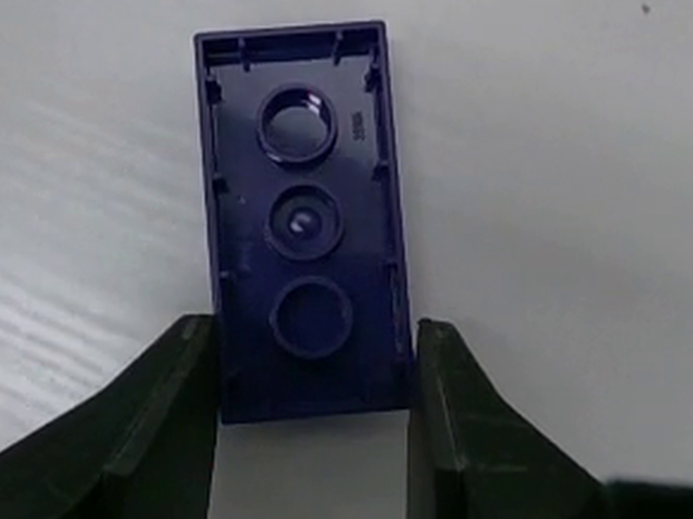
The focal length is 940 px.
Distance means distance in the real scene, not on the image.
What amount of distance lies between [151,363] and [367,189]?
0.049 m

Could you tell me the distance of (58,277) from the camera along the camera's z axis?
159 mm

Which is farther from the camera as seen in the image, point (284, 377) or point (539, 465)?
point (284, 377)

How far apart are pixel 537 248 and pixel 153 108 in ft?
0.233

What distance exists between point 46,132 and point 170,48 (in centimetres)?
2.6

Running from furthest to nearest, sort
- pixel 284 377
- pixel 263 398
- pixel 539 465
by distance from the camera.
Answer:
pixel 284 377, pixel 263 398, pixel 539 465

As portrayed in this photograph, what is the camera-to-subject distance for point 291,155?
146 mm

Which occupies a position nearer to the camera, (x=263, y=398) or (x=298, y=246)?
(x=263, y=398)

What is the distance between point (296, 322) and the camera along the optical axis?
0.149m

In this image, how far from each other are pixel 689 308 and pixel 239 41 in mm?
90

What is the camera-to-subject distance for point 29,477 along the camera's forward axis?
8.3 cm

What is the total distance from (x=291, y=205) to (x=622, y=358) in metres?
0.064

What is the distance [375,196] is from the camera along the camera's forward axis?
15.3cm

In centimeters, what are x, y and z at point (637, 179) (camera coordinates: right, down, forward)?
(5.1, -1.4, 16.6)

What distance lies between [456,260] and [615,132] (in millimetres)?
37

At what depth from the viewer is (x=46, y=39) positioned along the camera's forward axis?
161 millimetres

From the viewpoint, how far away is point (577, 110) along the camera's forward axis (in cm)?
16.6

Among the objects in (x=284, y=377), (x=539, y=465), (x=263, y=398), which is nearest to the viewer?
(x=539, y=465)

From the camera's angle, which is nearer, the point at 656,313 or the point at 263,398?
the point at 263,398

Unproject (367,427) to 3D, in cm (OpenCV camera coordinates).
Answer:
(0.2, 1.8, 9.9)

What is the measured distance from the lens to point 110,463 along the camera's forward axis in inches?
3.49

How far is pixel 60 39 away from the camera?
16.1cm

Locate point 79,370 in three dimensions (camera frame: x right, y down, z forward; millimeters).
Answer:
(-45, 19, 159)
